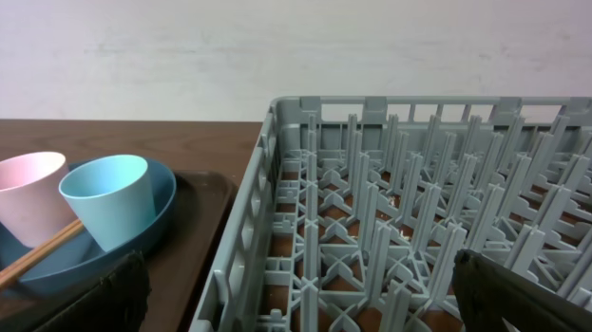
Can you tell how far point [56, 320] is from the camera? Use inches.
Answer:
About 2.4in.
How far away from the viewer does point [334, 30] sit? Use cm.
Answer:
About 52.9cm.
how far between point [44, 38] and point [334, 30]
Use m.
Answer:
About 0.538m.
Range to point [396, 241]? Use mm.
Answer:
About 334mm.
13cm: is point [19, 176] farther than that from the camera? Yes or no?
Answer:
Yes.
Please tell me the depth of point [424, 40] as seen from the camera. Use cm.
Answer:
About 52.6cm.
